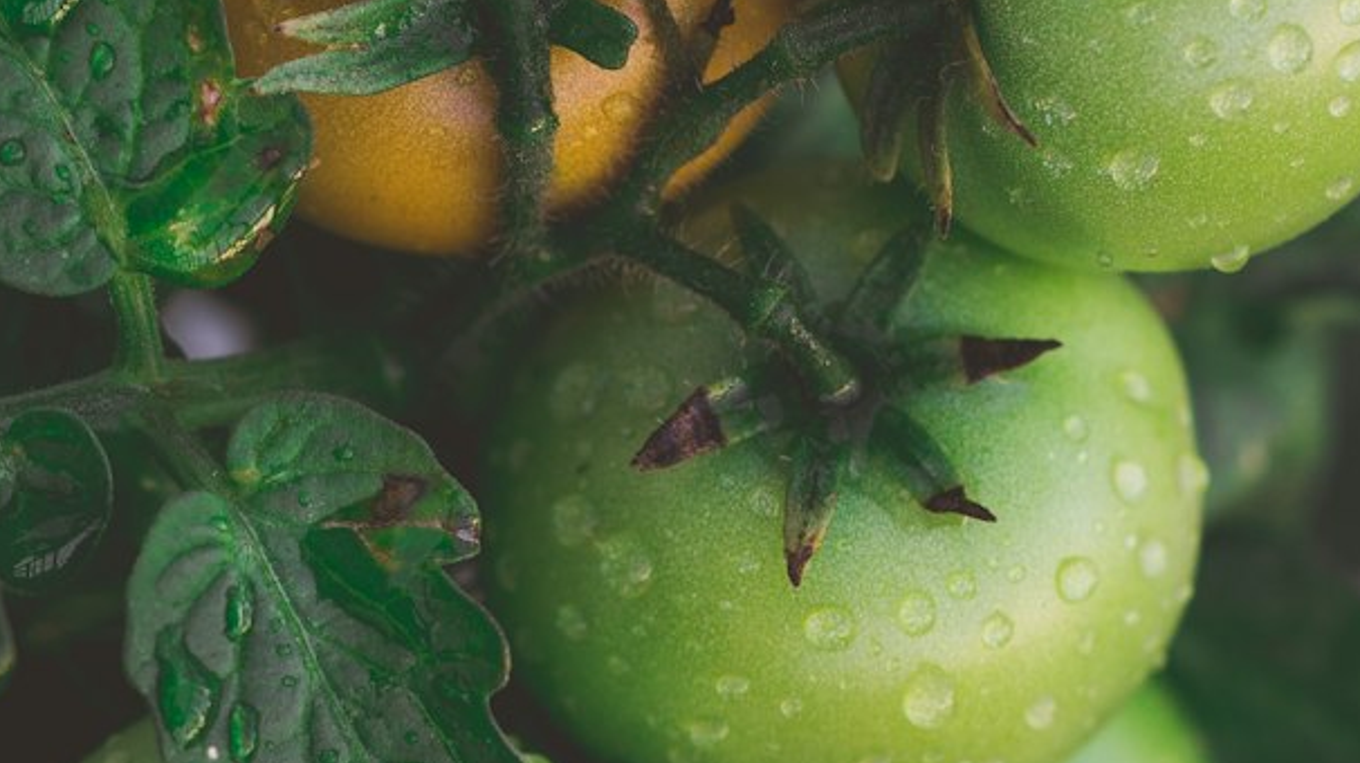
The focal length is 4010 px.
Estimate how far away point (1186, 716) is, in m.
0.343
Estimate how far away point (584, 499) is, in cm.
26.1
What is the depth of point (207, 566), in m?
0.247
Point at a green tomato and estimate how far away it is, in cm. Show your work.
Position in the image: (885, 582)
Edges: (490, 582), (1195, 508)
Size in the image = √((1195 - 490)² + (582 - 508)²) = 709 px
Physical size ≈ 4.6 cm
Distance from the camera = focal length × physical size / size in the image = 4010 × 4.6 / 709 = 26.0 cm
